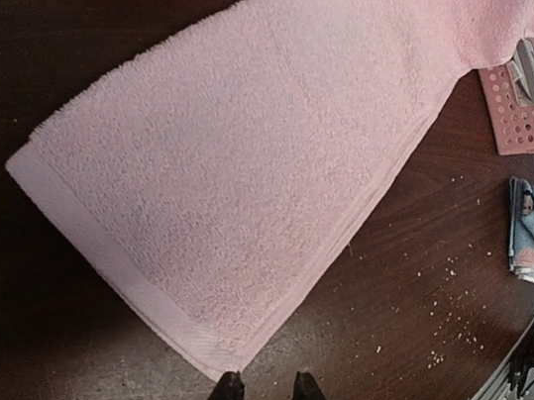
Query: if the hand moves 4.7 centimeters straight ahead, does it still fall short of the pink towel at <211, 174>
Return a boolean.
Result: True
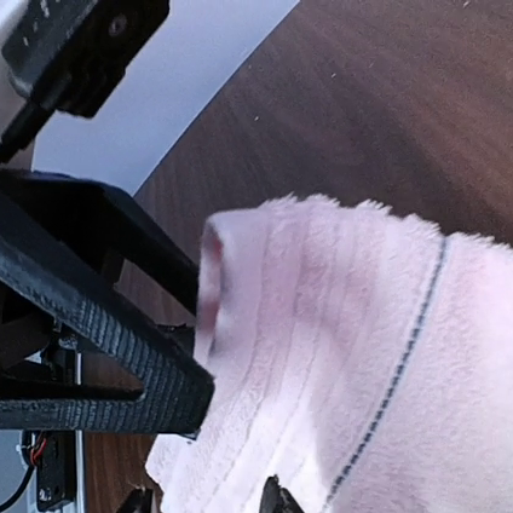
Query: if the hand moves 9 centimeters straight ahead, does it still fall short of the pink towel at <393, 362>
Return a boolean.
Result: False
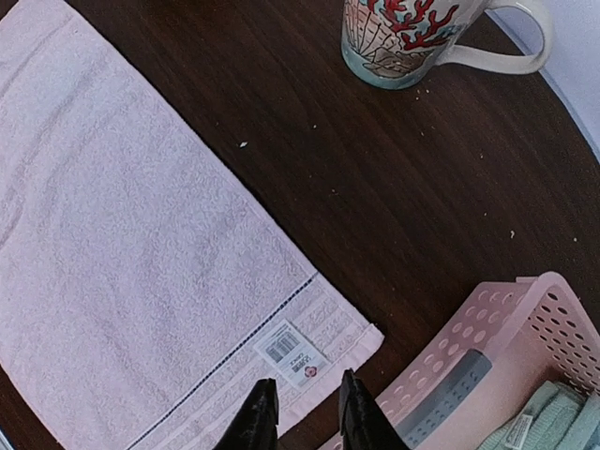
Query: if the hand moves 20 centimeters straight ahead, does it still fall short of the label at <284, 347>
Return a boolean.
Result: False
